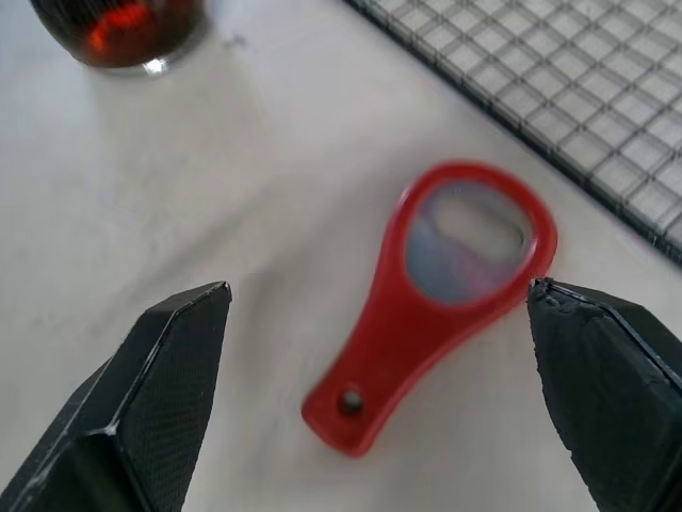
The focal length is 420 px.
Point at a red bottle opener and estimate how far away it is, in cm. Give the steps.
Pixel: (470, 235)
Edges: (307, 397), (524, 187)
Apparent size = √((524 - 307)² + (397 - 187)²) = 302 px
True size ≈ 9.4 cm
Depth = focal length · true size / apparent size = 420 · 9.4 / 302 = 13.1 cm
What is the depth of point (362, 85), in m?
0.160
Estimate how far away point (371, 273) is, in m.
0.126
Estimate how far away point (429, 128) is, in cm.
15.0
